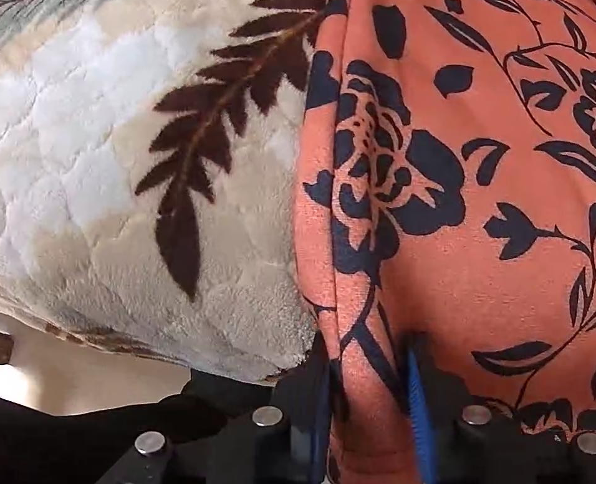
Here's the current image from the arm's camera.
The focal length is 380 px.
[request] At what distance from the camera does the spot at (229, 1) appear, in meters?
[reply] 0.125
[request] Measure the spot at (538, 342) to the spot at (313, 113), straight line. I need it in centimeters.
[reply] 10.8
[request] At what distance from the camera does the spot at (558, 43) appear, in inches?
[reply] 5.5
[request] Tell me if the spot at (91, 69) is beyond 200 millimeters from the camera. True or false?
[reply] False.
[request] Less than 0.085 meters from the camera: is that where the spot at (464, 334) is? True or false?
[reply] False.
